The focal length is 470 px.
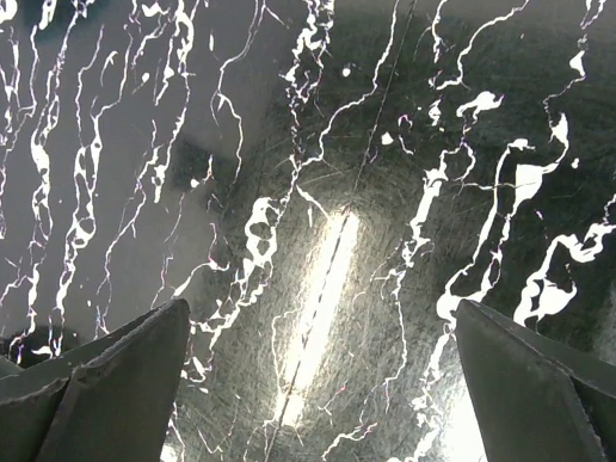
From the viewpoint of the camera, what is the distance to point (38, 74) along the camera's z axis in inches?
15.47

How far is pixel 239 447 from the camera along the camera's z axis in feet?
0.999

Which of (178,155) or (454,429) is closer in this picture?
(454,429)

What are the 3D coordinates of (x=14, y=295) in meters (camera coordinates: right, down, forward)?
(-0.248, 0.055, 0.400)

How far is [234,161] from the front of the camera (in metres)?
0.312

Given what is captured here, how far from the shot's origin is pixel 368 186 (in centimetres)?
27.3

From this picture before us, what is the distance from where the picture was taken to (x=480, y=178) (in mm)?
247

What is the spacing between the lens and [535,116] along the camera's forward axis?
0.237m

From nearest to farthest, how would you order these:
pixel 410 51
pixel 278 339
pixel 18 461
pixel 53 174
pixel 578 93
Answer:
pixel 18 461 < pixel 578 93 < pixel 410 51 < pixel 278 339 < pixel 53 174

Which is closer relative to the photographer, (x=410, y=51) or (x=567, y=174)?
(x=567, y=174)

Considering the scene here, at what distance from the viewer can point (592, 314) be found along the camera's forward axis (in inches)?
8.76

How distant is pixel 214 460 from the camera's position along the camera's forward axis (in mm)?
312

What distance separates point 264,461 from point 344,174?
0.622ft

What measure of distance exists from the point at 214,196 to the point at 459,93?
0.166m

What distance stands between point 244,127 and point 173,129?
0.058 metres

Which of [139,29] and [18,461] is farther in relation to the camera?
[139,29]

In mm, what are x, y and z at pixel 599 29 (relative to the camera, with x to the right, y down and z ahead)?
(143, -99, 226)

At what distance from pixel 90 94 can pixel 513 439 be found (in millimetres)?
374

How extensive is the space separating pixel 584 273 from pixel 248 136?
211 mm

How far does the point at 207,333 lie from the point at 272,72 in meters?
0.177

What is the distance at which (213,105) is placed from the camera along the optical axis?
1.051 feet

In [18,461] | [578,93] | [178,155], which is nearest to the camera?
[18,461]

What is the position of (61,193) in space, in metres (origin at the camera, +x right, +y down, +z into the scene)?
(-0.196, -0.029, 0.378)
